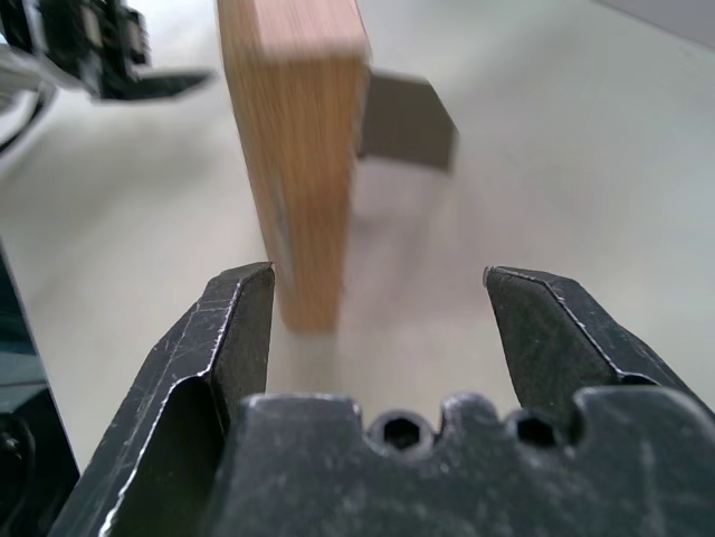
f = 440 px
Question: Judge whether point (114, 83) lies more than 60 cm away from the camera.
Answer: nope

